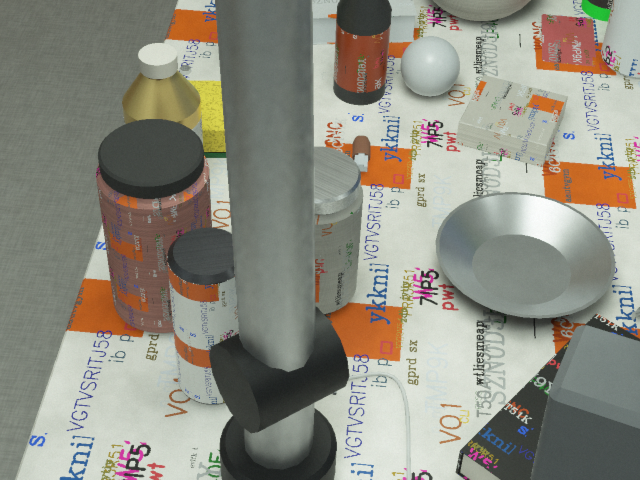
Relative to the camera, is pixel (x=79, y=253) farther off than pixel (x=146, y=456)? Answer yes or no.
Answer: yes
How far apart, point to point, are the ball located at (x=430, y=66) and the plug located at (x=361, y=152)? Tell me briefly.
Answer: Straight line: 11cm.
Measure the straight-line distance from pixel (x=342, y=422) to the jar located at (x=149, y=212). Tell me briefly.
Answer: Just about 20cm.
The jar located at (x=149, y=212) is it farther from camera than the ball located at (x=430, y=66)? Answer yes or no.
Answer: no
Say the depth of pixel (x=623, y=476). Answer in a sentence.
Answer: I'd estimate 39cm.
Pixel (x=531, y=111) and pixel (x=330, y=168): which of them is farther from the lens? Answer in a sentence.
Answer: Pixel (x=531, y=111) is further.
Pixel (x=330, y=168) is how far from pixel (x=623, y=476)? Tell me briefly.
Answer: Best guess: 48cm.
